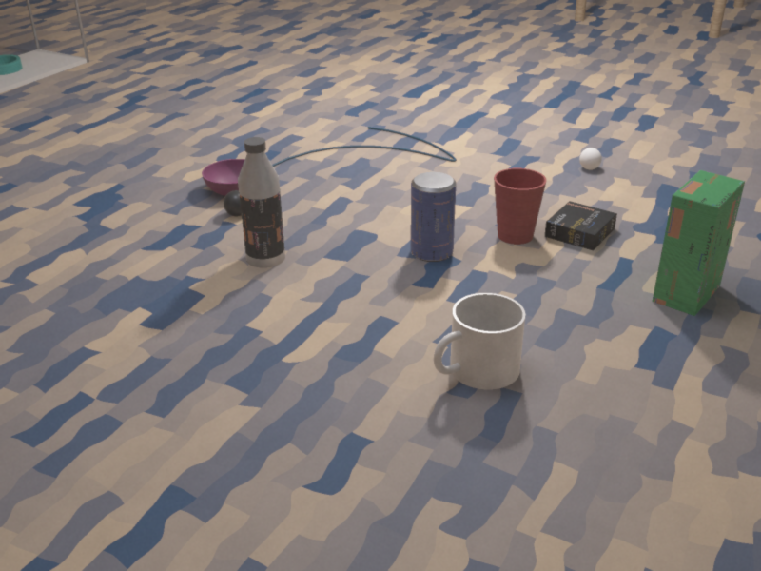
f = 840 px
Operator: Depth comparison between the box near (697, 241) and the ball near (232, 203): which is farther?
Robot: The ball.
Operator: Which of these is closer to the viewer: point (433, 145) or the can near (433, 216)?
Robot: The can near (433, 216).
Operator: Which one is less deep in the scene, point (516, 193) or the mug near (484, 349)?
Robot: The mug near (484, 349).
Operator: Out of point (488, 187) and point (256, 141), which one is the farther away?
Robot: Point (488, 187).
Operator: What distance is point (197, 56) from the camera at?
Robot: 2.19 meters.
Operator: Need depth of point (220, 306) from the camera.
Robot: 1.17 meters.
Operator: Report the depth value at point (487, 109).
Robot: 1.82 meters.
